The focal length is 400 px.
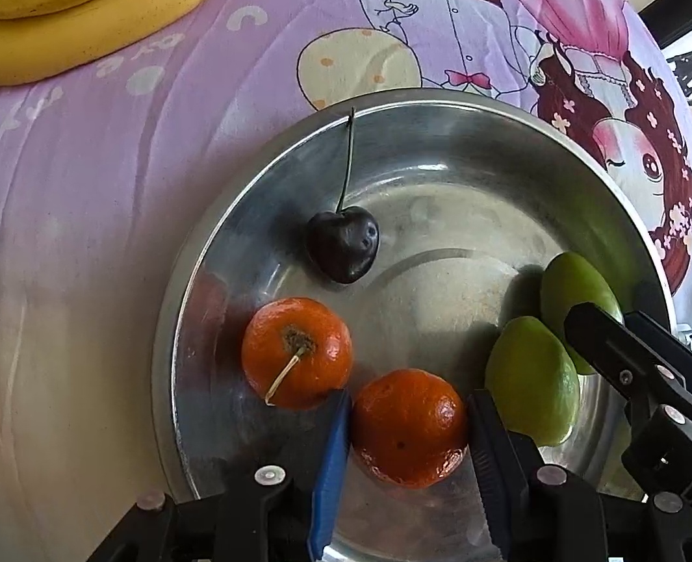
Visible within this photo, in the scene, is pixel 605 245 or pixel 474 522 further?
pixel 605 245

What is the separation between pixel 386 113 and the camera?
139 millimetres

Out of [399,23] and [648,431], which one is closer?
[648,431]

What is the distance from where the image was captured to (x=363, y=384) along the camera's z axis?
0.153 m

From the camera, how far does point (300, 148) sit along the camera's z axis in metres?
0.131

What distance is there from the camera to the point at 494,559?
14.7 cm

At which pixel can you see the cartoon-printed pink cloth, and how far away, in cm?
(102, 164), 14.2 cm

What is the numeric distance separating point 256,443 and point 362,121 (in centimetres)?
12.4

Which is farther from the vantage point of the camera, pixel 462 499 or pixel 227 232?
pixel 462 499

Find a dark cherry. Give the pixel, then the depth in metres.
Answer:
(342, 247), 0.141 metres

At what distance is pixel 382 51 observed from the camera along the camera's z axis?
17.5 centimetres

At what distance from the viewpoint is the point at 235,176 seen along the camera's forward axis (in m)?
0.124

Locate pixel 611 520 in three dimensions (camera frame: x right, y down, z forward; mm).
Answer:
(53, 50, 57)

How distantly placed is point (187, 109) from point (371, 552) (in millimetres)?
202

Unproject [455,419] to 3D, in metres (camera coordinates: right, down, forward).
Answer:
(0.031, 0.040, 0.106)

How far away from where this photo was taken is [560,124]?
0.190 m

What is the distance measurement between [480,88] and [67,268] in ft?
0.694

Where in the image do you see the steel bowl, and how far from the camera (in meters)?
(199, 268), 0.117 meters

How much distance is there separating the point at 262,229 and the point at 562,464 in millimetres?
177

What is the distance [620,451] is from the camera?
16.0cm

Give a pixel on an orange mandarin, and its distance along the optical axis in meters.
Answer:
(409,427), 0.104 meters
